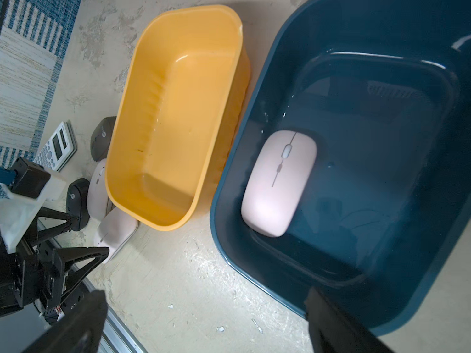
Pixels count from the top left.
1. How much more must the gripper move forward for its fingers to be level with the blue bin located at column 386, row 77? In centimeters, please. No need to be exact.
That'd be 17 cm.
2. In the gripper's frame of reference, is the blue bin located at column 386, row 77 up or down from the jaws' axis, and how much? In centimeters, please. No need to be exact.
It's 8 cm up.
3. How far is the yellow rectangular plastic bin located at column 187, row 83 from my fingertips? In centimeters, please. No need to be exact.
Around 30 cm, I'd say.
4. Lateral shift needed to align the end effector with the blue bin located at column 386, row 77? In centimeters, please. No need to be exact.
About 17 cm to the right, I think.
